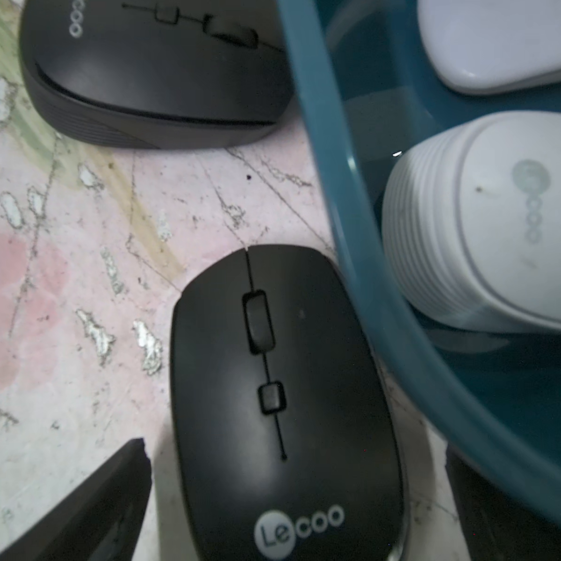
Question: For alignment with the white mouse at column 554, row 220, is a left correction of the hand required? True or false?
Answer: False

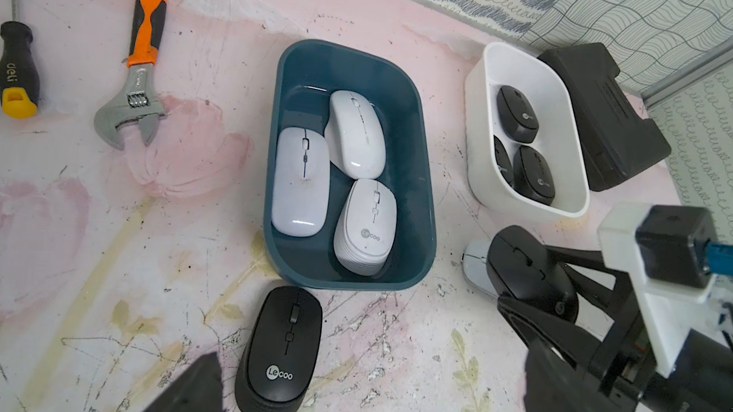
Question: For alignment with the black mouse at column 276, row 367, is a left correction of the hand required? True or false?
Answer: True

